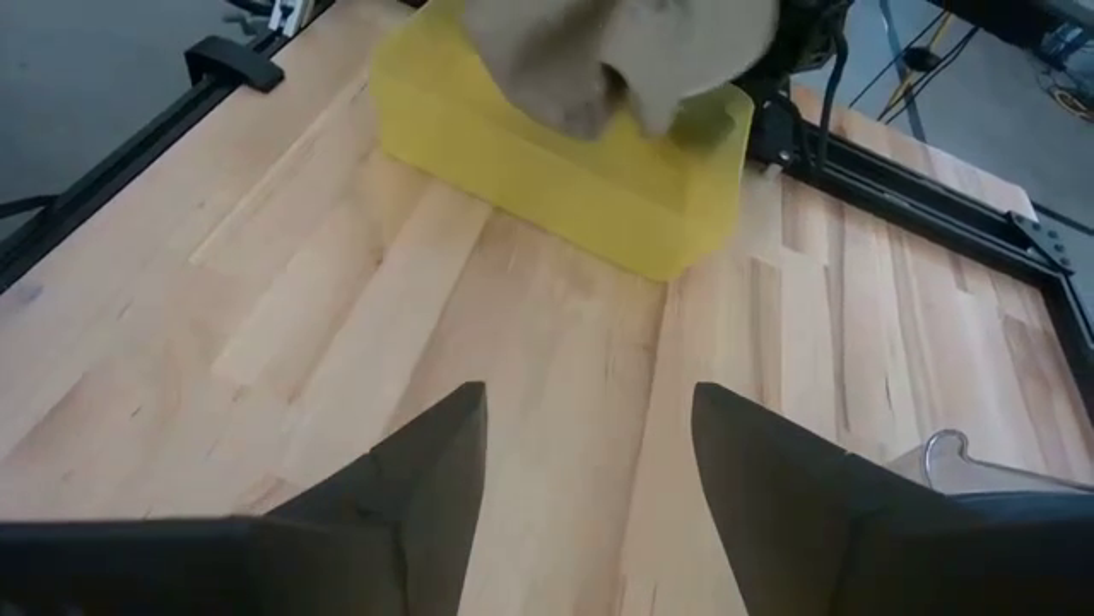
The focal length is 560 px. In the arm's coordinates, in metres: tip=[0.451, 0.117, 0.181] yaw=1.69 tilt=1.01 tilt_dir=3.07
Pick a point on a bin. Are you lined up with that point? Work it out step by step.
Bin: pixel (564, 163)
Going straight down, the gripper lands at: (449, 580)
Offset right in the picture ≈ 0.038 m
Offset up in the picture ≈ 0.227 m
Picture right, in the arm's axes = (cos(yaw), sin(yaw)) = (cos(1.69), sin(1.69)) = (-0.119, 0.993)
Picture up, in the arm's axes = (-sin(yaw), cos(yaw)) = (-0.993, -0.119)
Move = offset right × picture right + offset up × picture up = 0.038 × (-0.119, 0.993) + 0.227 × (-0.993, -0.119) = (-0.230, 0.011) m
Goal = tip + move = (0.451, 0.117) + (-0.230, 0.011) = (0.221, 0.128) m
Distance to move = √((-0.230)² + 0.011²) = 0.230 m
Lined up (within 0.02 m)? 0.230 ≥ 0.02, so no
